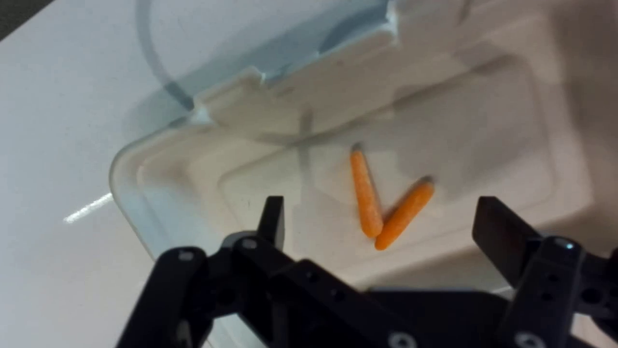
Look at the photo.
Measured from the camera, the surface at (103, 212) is 207 mm away.
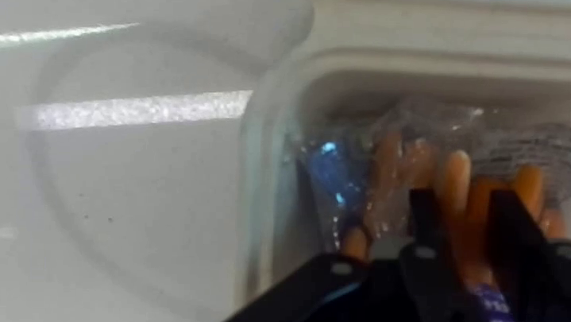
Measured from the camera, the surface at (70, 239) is 218 mm away.
